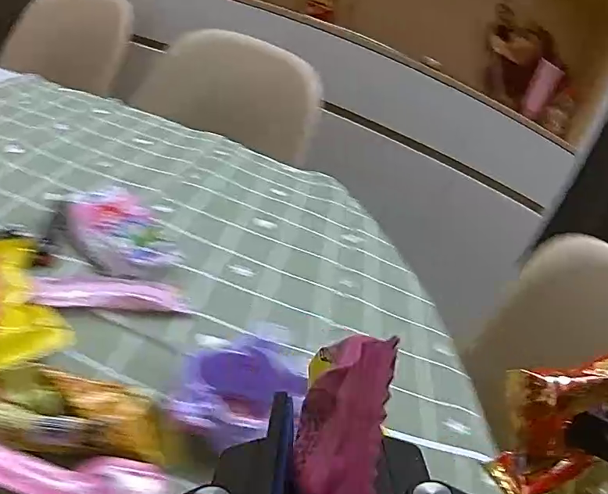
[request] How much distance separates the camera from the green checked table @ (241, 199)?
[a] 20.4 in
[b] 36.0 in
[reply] [a]
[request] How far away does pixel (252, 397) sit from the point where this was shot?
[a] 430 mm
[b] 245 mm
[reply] [b]
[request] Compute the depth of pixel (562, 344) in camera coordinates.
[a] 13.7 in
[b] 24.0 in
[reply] [b]
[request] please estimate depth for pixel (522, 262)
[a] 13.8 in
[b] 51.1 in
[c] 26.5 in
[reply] [b]
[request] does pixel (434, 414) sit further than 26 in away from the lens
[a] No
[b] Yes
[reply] [a]
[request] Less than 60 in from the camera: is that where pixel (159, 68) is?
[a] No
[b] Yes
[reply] [b]
